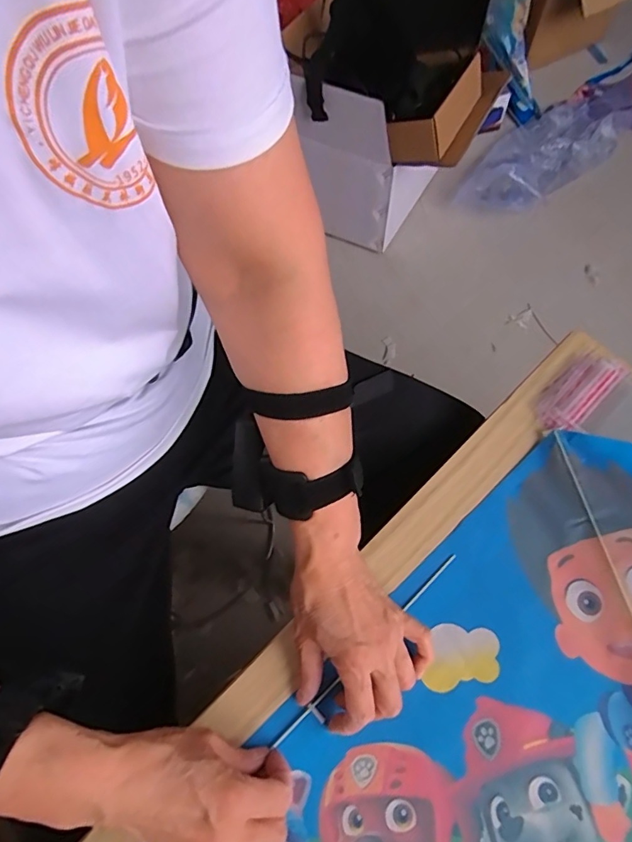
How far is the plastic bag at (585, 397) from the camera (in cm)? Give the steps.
Edge pixels: (606, 358), (542, 432)
True span: about 10.1 cm
Span in the image = sqrt((606 - 542)^2 + (432 - 358)^2) = 98 px
Focal length: about 490 px
Distance from the camera = focal length * true span / span in the image = 490 * 10.1 / 98 = 50.5 cm
